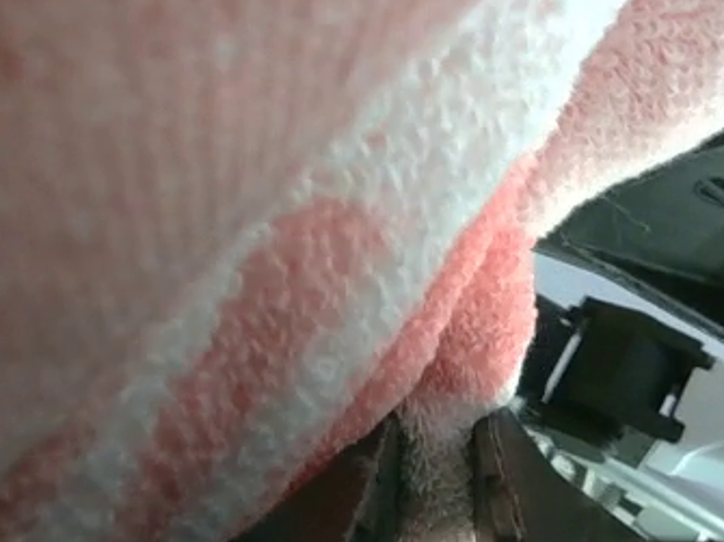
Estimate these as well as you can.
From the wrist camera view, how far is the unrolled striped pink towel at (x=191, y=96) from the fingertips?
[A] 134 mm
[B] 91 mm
B
